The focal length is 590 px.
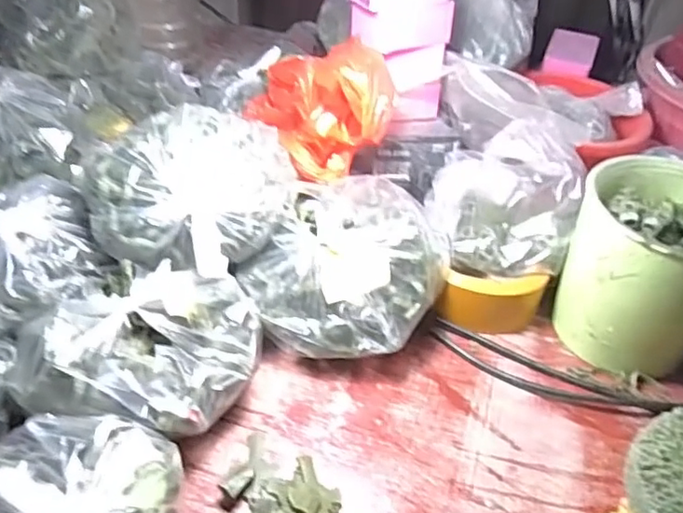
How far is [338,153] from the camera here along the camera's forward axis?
463 mm

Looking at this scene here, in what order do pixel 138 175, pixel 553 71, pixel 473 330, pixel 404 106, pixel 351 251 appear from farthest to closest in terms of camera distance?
pixel 553 71 > pixel 404 106 > pixel 473 330 > pixel 351 251 > pixel 138 175

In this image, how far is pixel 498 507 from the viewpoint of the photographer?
0.350 meters

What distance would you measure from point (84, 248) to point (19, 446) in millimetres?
125

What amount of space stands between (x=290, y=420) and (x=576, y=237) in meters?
0.237

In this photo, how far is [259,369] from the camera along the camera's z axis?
41.5 centimetres

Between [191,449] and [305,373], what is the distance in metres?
0.093

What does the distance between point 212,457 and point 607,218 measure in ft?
0.955

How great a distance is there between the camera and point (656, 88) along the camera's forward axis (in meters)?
0.602

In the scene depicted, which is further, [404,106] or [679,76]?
[679,76]

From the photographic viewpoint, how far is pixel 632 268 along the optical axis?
374mm

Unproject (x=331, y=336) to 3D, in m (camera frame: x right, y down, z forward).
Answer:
(-0.007, 0.054, 0.397)

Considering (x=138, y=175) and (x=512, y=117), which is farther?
(x=512, y=117)

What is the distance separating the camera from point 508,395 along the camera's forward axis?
0.412 metres

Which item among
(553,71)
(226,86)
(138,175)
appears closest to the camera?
(138,175)

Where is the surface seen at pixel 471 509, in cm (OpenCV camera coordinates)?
(7.6, 14.8, 34.9)

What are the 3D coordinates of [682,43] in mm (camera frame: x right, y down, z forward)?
(352, -220, 627)

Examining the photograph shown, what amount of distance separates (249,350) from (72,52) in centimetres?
34.0

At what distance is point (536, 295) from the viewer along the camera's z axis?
455 millimetres

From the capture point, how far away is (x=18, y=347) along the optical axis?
34.7 centimetres

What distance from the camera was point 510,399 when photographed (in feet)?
1.343

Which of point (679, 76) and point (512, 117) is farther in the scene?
point (679, 76)

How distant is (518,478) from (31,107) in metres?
0.448
